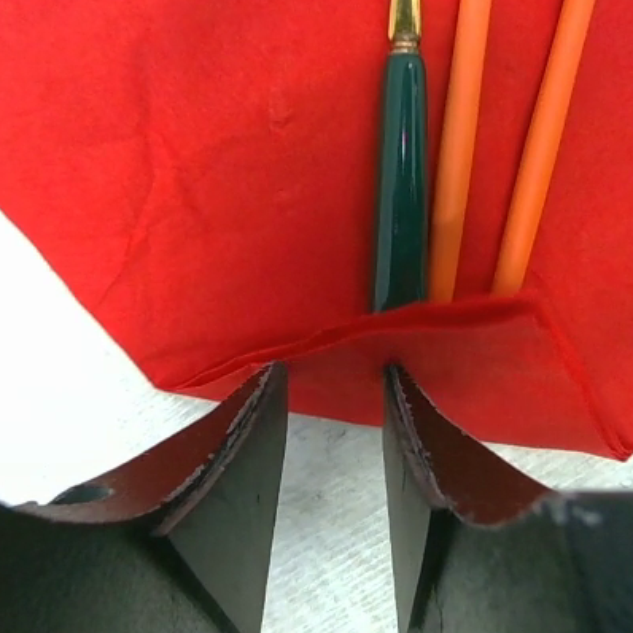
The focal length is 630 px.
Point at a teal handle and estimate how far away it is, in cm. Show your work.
Pixel: (401, 209)
Opposite edges: (399, 305), (407, 52)
Size in the image = sqrt((407 - 399)^2 + (305 - 52)^2) = 253 px
True size ≈ 6.0 cm
Distance = focal length * true size / size in the image = 630 * 6.0 / 253 = 14.9 cm
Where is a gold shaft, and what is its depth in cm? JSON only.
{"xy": [404, 11], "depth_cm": 14.6}
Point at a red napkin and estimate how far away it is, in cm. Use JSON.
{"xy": [155, 86], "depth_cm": 14.6}
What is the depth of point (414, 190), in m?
0.15
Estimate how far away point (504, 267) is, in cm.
16.3
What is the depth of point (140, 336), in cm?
15.8
